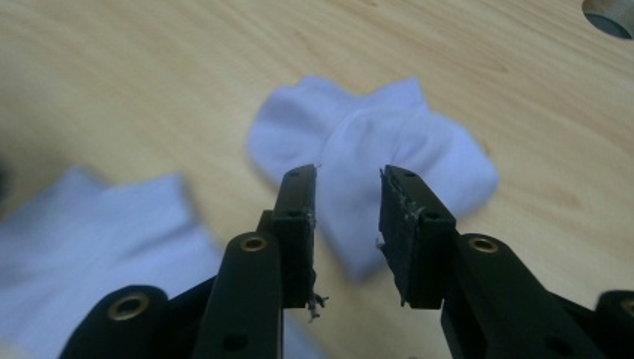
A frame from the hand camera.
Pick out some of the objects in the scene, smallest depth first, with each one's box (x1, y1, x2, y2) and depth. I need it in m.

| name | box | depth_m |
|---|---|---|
| light blue cloth | [0, 168, 323, 359] | 0.145 |
| light blue cloth | [247, 76, 498, 280] | 0.163 |

